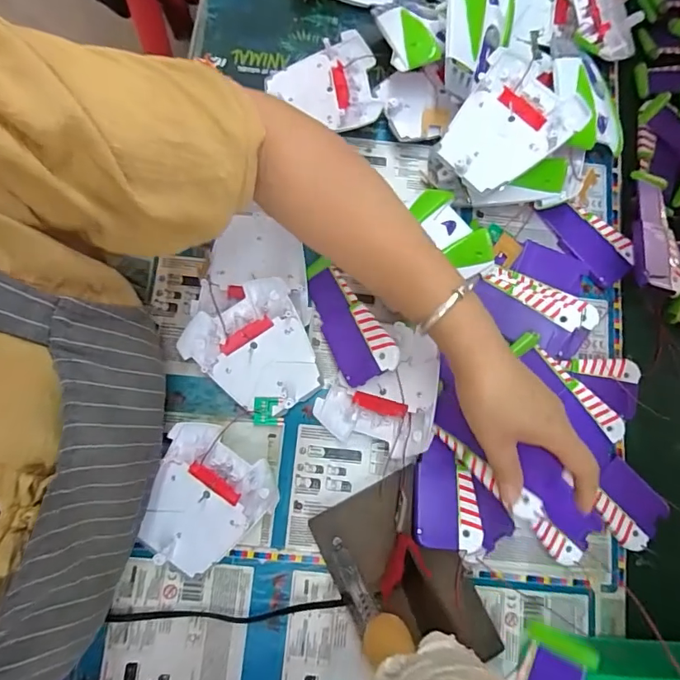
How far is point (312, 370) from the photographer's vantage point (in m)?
0.408

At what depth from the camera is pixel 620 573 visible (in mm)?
409

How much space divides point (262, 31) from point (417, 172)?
221mm

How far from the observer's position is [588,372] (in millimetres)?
418

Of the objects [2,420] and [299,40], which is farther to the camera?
[299,40]

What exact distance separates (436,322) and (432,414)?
0.356ft

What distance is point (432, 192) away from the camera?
431 mm

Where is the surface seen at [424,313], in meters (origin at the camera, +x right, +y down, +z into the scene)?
(0.056, -0.018, 0.312)

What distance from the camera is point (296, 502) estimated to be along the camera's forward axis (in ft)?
1.351

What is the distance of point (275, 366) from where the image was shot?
16.13 inches

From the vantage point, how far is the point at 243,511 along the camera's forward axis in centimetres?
39.0

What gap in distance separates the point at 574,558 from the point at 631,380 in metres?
0.161

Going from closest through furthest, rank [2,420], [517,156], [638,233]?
1. [2,420]
2. [517,156]
3. [638,233]

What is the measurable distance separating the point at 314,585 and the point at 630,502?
0.918 ft

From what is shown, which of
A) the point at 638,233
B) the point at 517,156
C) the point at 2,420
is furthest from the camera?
the point at 638,233

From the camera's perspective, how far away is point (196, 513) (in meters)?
0.394

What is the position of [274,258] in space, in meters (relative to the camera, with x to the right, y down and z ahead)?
(-0.059, -0.074, 0.424)

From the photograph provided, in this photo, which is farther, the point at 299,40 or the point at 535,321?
the point at 299,40

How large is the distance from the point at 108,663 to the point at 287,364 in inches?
10.72

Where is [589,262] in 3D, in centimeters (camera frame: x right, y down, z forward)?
(23.4, -7.3, 43.4)

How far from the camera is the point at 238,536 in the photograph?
0.388m

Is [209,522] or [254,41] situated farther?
[254,41]

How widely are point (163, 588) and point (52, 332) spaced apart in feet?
0.854
